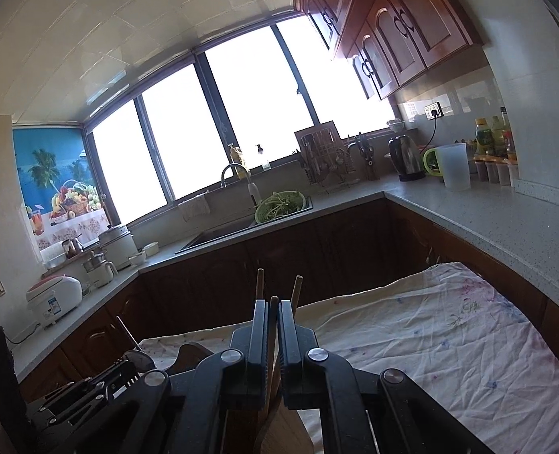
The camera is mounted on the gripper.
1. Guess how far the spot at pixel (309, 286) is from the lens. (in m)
1.24 metres
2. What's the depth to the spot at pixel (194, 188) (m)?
1.95 metres
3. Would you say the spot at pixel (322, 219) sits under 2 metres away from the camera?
Yep
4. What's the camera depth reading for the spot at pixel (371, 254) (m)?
1.17 metres
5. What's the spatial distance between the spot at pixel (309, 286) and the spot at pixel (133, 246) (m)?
1.31 metres
